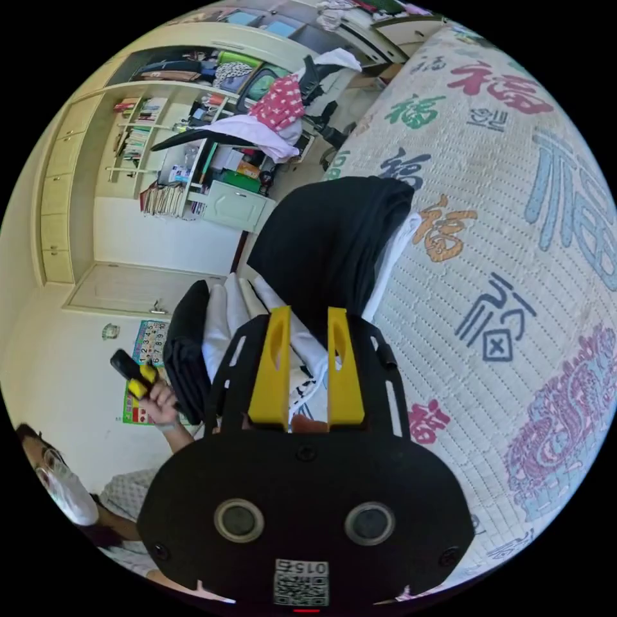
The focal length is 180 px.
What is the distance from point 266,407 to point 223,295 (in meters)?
0.308

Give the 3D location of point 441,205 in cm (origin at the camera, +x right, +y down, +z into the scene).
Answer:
(12.9, -10.6, 13.0)

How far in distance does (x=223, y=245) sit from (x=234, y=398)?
220.8cm

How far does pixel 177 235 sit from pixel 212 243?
41.3cm

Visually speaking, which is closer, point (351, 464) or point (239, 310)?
point (351, 464)

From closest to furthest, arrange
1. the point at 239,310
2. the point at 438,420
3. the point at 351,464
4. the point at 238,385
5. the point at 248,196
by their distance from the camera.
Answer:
1. the point at 351,464
2. the point at 238,385
3. the point at 438,420
4. the point at 239,310
5. the point at 248,196

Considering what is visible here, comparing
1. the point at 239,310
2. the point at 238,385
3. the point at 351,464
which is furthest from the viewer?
the point at 239,310

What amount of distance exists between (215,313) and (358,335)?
0.256 metres

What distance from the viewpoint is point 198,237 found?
165.4cm

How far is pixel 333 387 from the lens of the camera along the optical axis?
69 millimetres

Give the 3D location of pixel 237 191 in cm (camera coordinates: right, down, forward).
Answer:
(-60.5, -102.8, 124.6)

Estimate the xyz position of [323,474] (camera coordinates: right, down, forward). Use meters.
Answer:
(0.004, 0.045, 0.039)

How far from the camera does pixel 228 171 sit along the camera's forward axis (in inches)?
46.92

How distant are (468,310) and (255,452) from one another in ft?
0.552

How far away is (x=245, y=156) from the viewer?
1.199 metres

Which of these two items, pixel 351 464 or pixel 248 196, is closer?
pixel 351 464

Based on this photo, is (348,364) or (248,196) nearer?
(348,364)

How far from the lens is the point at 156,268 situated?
1654mm

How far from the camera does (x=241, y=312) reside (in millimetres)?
285

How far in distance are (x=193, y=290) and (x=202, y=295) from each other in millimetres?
25

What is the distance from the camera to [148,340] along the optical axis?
43.76 inches

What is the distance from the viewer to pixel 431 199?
0.452 ft

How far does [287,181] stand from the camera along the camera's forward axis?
4.269ft
